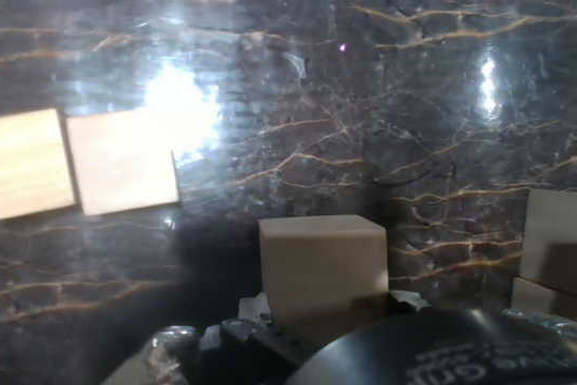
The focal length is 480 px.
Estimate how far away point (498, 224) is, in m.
0.318
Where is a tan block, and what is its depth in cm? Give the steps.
Position in the image: (124, 169)
Edge pixels: (73, 167), (169, 152)
Apparent size = sqrt((169 - 73)^2 + (167 - 152)^2) = 97 px
True size: about 4.7 cm
Depth = focal length * true size / apparent size = 480 * 4.7 / 97 = 23.3 cm
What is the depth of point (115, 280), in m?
0.290
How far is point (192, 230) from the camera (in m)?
0.294
